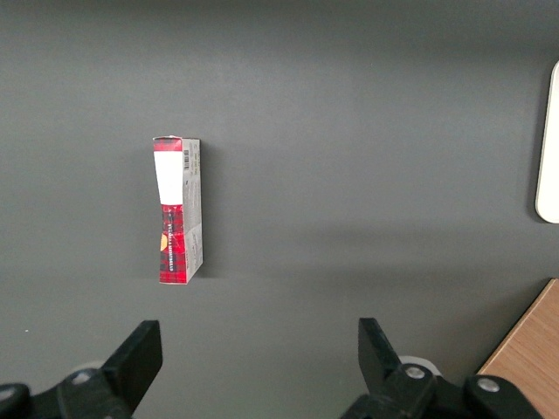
(1) I'd like the distance from the camera to the point at <183, 308>. In inches, please. Just the number.
Solution: 22.8
(2) I'd like the distance from the camera to the point at <355, 68>. In inches, please. Just the number.
Solution: 19.7
(3) I'd like the distance from the camera to the point at <371, 232>. In inches, please. Just the number.
Solution: 21.8
(4) I'd like the distance from the camera to the point at <398, 389>. In inches, please. Just the number.
Solution: 3.5
(5) I'd like the distance from the camera to the point at <340, 150>. In inches, please. Just the number.
Solution: 20.7
(6) I'd like the distance from the camera to the point at <221, 51>. In inches, please. Just the number.
Solution: 19.6
(7) how far away is the point at <518, 384> from the camera in this shot
In inches, please. Just the number.
Solution: 21.4
(8) What distance separates the point at <183, 308> from the point at <221, 51>? In inches, please. Just the number.
Solution: 16.4
